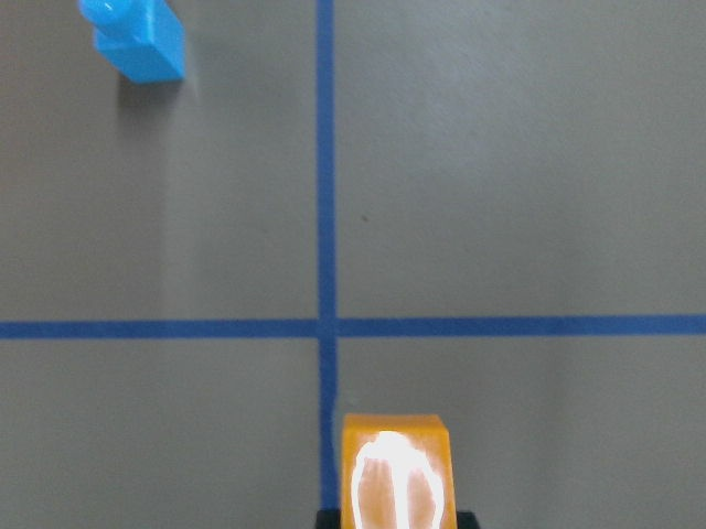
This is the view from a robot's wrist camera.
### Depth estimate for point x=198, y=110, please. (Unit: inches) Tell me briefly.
In camera coordinates, point x=198, y=110 has a depth of 11.3 in.

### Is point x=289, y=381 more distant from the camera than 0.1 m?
Yep.

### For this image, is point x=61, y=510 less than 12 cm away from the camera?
Nope.

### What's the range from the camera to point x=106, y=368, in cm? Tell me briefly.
The camera sees point x=106, y=368 at a depth of 27.6 cm.

